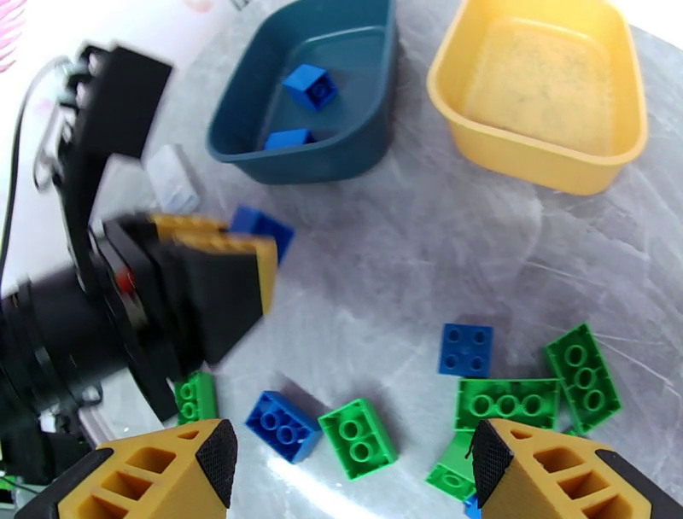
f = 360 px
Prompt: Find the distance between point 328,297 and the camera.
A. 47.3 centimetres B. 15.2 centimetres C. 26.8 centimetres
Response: C. 26.8 centimetres

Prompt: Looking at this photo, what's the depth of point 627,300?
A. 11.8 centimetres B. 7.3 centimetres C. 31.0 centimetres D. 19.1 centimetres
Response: D. 19.1 centimetres

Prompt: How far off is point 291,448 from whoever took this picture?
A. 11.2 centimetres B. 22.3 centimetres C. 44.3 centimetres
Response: B. 22.3 centimetres

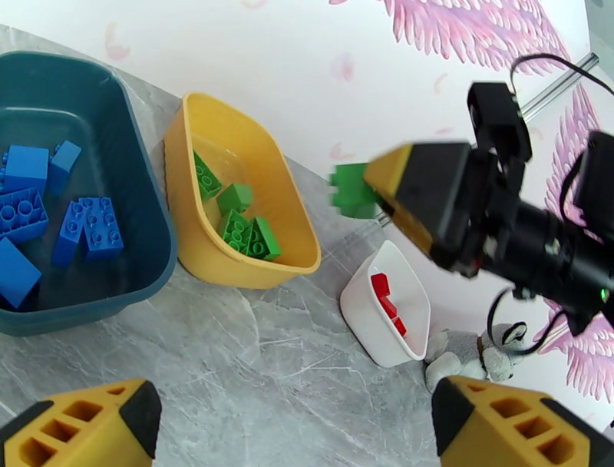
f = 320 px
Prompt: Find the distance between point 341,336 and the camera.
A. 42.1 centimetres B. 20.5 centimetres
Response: A. 42.1 centimetres

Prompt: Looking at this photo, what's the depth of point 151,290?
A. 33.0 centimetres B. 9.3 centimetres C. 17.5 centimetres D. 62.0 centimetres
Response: C. 17.5 centimetres

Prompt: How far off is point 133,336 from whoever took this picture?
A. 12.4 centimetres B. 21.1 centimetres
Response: B. 21.1 centimetres

